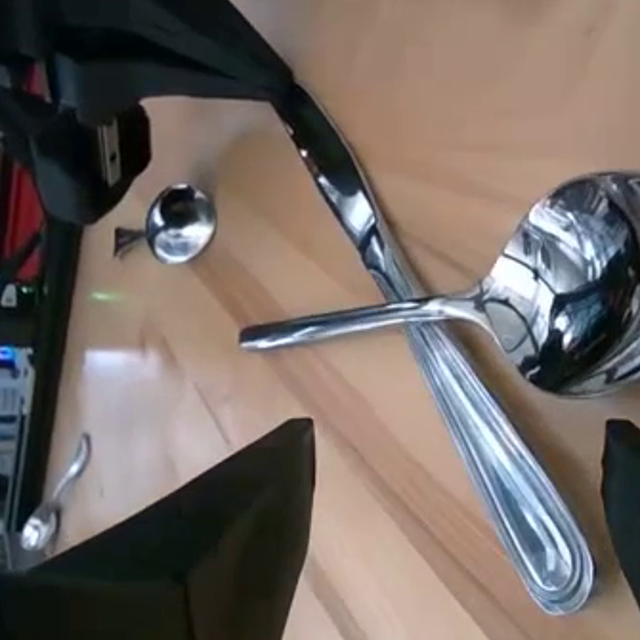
The spoon located at x=589, y=302 within 19 mm of the fingers' ends?
(A) Yes (B) No
-> B
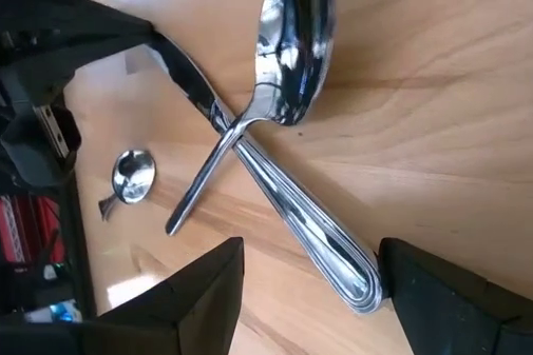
The spoon located at x=134, y=170 within 200 mm of the fingers' ends?
(A) No (B) Yes
-> B
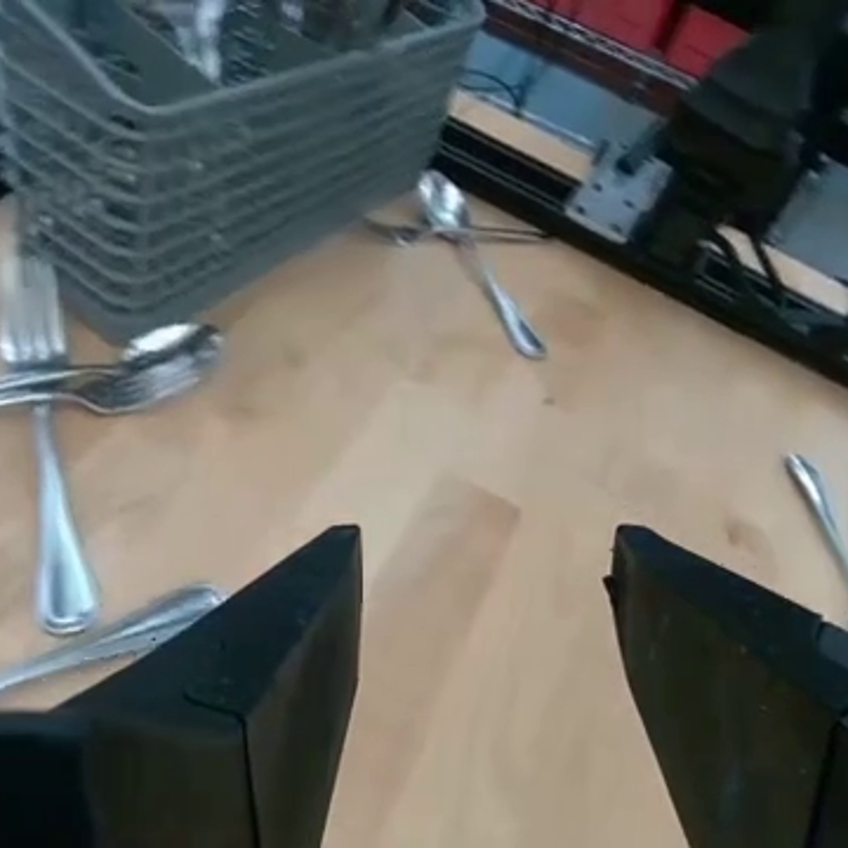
The shiny utensil handle located at x=67, y=578 within 100 mm of the fingers' ends?
(A) No (B) Yes
-> A
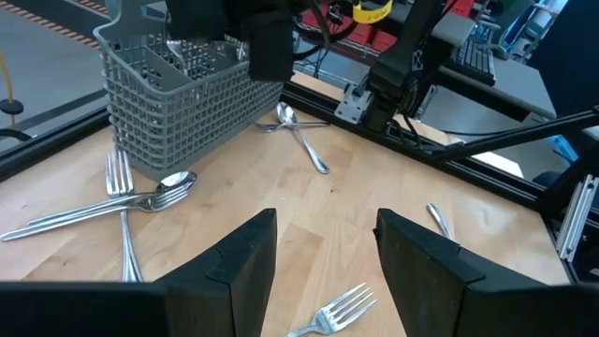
The gleaming fork located at x=331, y=319 within 460 mm of the fingers' ends?
(A) Yes (B) No
-> A
